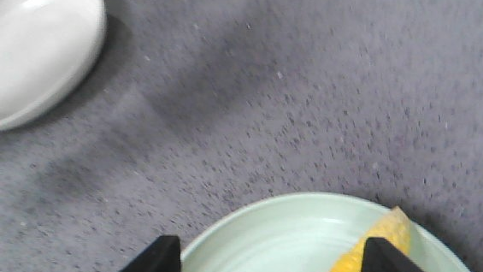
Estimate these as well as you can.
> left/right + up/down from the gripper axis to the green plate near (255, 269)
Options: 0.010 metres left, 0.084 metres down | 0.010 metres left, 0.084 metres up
0.010 metres left, 0.084 metres down
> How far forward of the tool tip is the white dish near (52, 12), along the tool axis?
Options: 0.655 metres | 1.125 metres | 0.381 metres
0.381 metres
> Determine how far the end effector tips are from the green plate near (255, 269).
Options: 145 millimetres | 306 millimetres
145 millimetres
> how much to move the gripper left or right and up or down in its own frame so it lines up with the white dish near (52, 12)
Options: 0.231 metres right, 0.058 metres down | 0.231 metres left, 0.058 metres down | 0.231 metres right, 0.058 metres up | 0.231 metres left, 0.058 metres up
0.231 metres left, 0.058 metres up
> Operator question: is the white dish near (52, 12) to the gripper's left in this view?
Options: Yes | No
Yes
